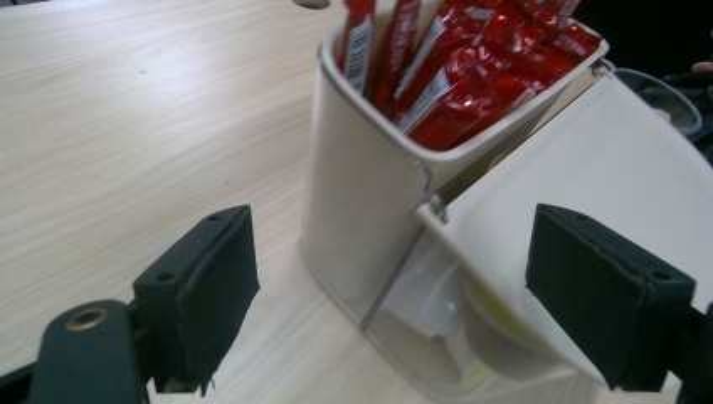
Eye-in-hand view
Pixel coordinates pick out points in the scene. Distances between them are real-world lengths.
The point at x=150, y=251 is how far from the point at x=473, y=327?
I get 183 mm.

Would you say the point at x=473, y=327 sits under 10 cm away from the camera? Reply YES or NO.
NO

